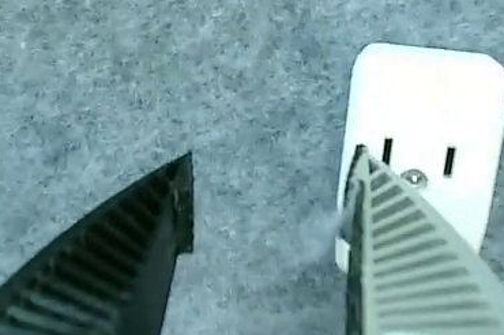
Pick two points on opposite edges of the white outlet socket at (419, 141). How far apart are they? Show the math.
Actual span ~ 3.3 cm
Opposite edges: (345, 128), (498, 155)
Span in the image = sqrt((498 - 345)**2 + (155 - 128)**2) = 155 px
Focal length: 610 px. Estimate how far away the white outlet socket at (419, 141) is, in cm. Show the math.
Depth = focal length * actual span / span in the image = 610 * 3.3 / 155 = 13.0 cm
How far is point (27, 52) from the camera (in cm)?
14.6
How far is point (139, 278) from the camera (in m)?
0.096
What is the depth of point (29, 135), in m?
0.151
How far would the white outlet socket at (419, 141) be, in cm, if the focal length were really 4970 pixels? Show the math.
Depth = focal length * actual span / span in the image = 4970 * 3.3 / 155 = 105.8 cm
